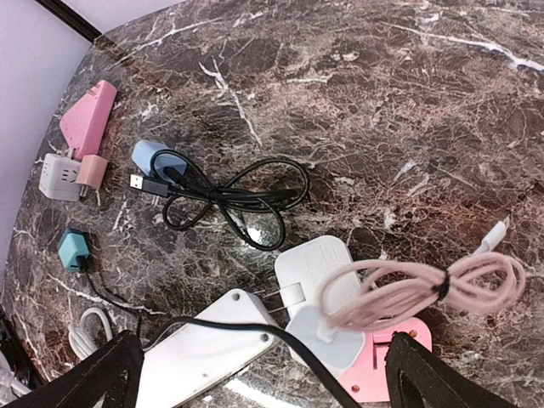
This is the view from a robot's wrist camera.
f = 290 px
For a vector drawn from the white plug near (x=59, y=170) to the white power strip near (x=197, y=357) in image coordinates, does its horizontal component point right or left?
right
Which fits the blank to make this false, farther from or closer to: 'the white power strip near (x=197, y=357) is ___ the camera than the white plug near (x=59, y=170)'?
farther from
Sweeping your gaze up the frame from its lower edge, which would you notice first, the white plug near (x=59, y=170) or the white power strip near (x=197, y=357)?
the white power strip
If you cropped inward from the left edge of this photo, which would be cut off first, the white power strip near (x=197, y=357) or the white plug near (x=59, y=170)?
the white plug
If the camera fired its flash, would the white plug near (x=59, y=170) catch less of that light than the white power strip near (x=197, y=357)?
yes
